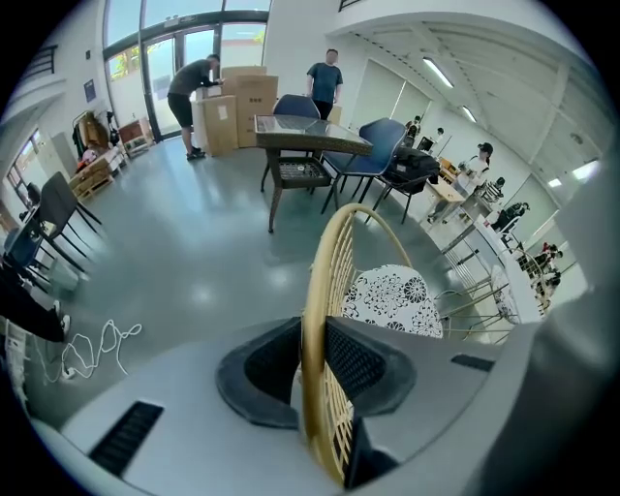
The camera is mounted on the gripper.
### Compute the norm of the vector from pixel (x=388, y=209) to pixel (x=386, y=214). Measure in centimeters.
12.9

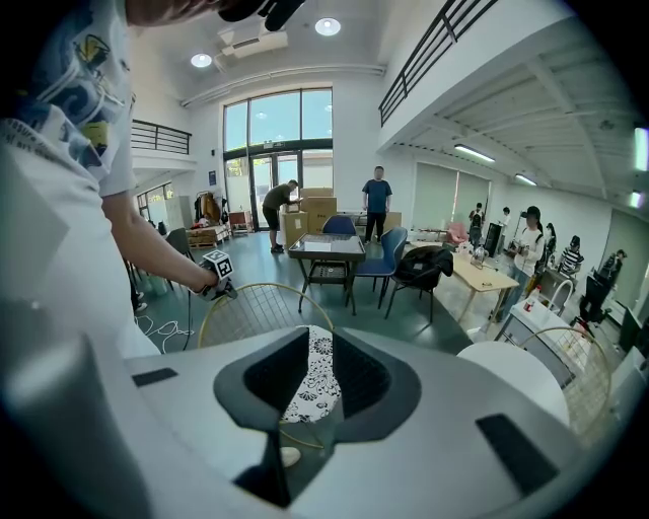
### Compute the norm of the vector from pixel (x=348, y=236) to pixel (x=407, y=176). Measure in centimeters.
364.7

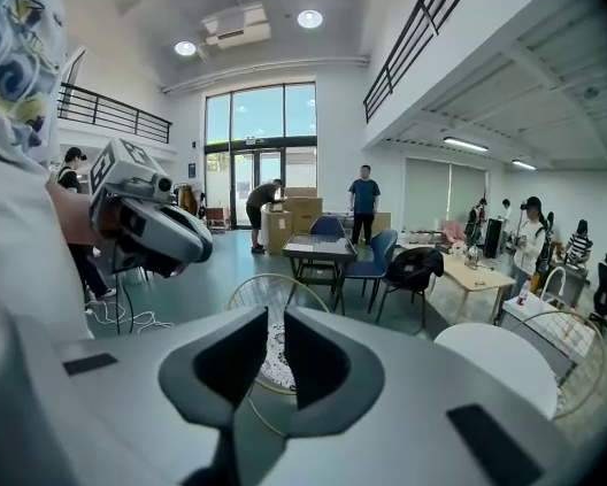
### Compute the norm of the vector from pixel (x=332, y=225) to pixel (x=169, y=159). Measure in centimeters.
552.2

